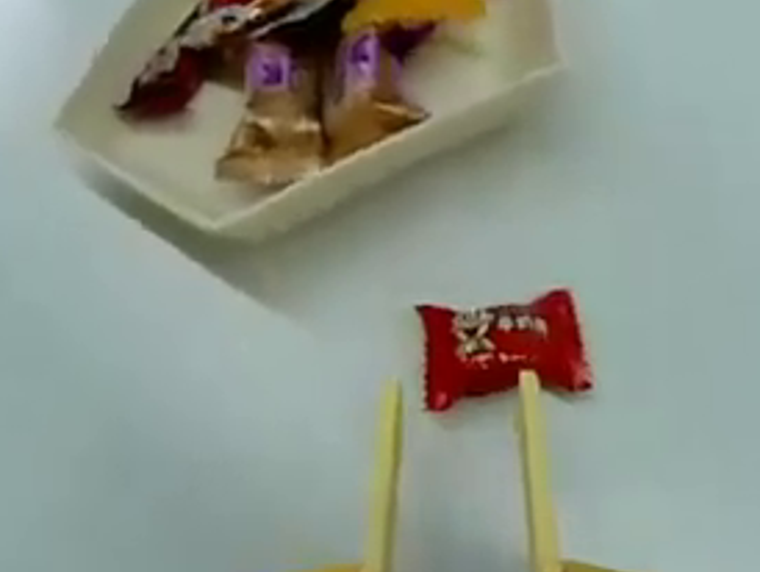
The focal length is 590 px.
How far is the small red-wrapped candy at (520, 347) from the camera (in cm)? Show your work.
True size ≈ 4.1 cm
Edges: (425, 359), (580, 340)
Size in the image = √((580 - 425)² + (359 - 340)²) = 156 px
Distance from the camera = focal length × true size / size in the image = 590 × 4.1 / 156 = 15.5 cm
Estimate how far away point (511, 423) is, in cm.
15.1
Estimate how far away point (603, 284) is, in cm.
16.9
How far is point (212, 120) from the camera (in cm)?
21.2
